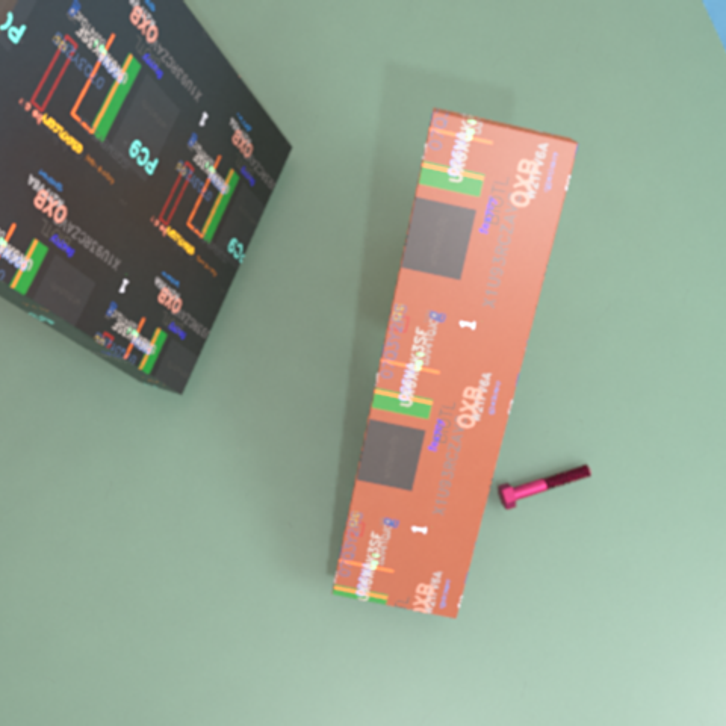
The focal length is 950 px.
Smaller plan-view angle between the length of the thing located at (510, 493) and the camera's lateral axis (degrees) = 17
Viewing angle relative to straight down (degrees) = 14
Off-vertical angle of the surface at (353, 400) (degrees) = 90
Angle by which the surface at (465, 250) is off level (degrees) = 32
